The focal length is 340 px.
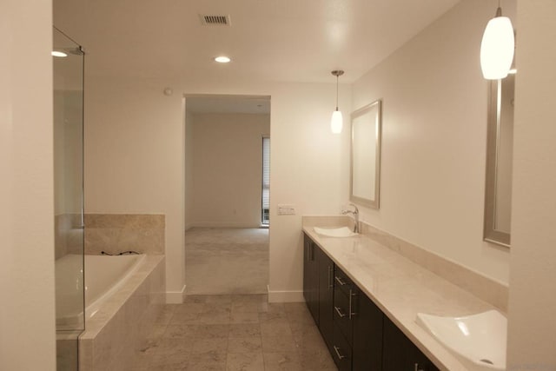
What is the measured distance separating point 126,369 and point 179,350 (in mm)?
505

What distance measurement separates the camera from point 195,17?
2.31 meters

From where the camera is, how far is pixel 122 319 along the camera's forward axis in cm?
241

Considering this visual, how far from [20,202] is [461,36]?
224cm

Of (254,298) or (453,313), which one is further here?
(254,298)

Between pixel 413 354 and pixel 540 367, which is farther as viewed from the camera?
pixel 413 354

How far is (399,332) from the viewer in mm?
1479

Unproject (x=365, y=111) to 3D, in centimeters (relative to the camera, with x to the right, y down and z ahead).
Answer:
(88, -74, 345)

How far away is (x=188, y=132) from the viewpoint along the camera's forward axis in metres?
8.13

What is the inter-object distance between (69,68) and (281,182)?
7.77 feet

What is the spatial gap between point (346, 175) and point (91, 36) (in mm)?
2781

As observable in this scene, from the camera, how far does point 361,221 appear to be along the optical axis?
3529 millimetres

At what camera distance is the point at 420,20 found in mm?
2254

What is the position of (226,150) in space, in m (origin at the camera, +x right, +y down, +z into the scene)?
(-1.28, -0.86, 8.54)

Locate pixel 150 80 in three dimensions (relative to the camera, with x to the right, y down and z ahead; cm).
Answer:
(-139, -115, 376)

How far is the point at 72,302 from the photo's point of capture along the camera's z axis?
1.94m

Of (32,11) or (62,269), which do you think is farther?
(62,269)

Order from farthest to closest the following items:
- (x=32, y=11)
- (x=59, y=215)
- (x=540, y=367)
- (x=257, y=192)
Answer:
(x=257, y=192), (x=59, y=215), (x=32, y=11), (x=540, y=367)

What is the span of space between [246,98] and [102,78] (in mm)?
1558

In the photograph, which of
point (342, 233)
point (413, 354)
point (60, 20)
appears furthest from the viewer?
point (342, 233)

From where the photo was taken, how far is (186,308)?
3.70 meters

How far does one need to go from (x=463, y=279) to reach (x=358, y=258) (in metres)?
0.75

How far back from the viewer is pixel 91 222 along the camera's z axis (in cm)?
377
